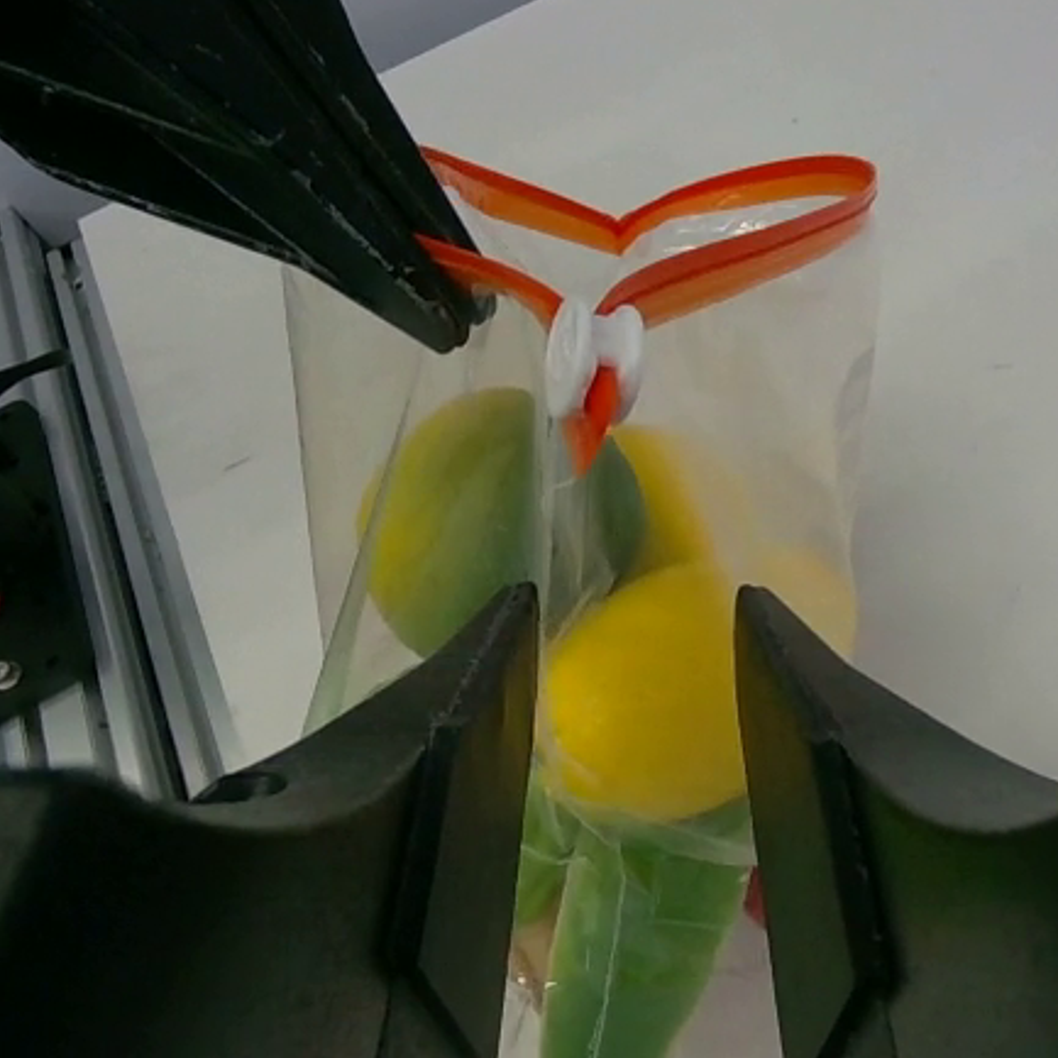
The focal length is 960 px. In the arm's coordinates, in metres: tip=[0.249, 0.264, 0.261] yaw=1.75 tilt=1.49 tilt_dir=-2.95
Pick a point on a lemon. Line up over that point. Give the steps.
Lemon: pixel (621, 729)
Where the gripper would land: (745, 927)
Error right in the image ≈ -0.012 m
Error up in the image ≈ 0.002 m
Image right, in the arm's axes = (cos(yaw), sin(yaw)) = (cos(1.75), sin(1.75)) = (-0.178, 0.984)
Image up, in the arm's axes = (-sin(yaw), cos(yaw)) = (-0.984, -0.178)
Move = error right · image right + error up · image up = -0.012 · (-0.178, 0.984) + 0.002 · (-0.984, -0.178) = (0.000, -0.012) m
Target = tip + move = (0.249, 0.264) + (0.000, -0.012) = (0.249, 0.252) m
Length of the move = √(0.000² + (-0.012)²) = 0.012 m
Lined up before moving (within 0.02 m)? 0.012 < 0.02, so yes
